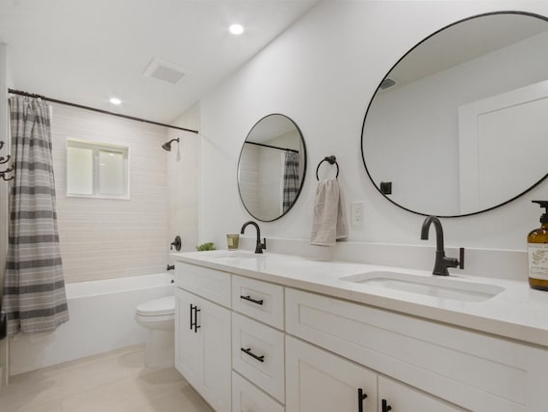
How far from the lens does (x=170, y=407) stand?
71.1 inches

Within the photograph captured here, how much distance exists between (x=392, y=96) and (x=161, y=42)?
1.74 metres

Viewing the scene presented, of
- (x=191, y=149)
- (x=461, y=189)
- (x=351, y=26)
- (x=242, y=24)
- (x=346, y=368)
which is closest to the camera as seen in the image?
(x=346, y=368)

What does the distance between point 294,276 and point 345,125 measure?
94 cm

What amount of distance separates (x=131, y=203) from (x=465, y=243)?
3.56 m

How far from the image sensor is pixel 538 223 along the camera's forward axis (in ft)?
3.36

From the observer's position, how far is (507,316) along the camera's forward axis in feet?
2.09

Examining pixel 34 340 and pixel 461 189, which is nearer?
pixel 461 189

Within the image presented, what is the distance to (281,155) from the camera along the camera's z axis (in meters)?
2.07

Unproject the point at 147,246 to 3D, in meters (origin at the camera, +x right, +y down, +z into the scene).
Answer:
(-1.63, 0.52, 3.69)

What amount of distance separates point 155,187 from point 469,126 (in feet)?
11.6

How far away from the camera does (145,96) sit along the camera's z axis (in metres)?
3.04

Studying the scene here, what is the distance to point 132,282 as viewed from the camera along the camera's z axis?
3.44 m

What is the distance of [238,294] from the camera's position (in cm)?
140

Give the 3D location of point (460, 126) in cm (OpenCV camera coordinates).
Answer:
(77, -33, 120)

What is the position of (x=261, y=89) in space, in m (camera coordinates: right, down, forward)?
(-0.10, -0.92, 2.27)

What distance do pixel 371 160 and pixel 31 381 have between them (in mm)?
2885

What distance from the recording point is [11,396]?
197 cm

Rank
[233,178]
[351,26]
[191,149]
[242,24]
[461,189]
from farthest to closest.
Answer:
[191,149], [233,178], [242,24], [351,26], [461,189]

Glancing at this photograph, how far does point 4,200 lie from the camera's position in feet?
7.26

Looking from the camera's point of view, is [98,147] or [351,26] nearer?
[351,26]

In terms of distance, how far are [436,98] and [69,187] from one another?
372 centimetres
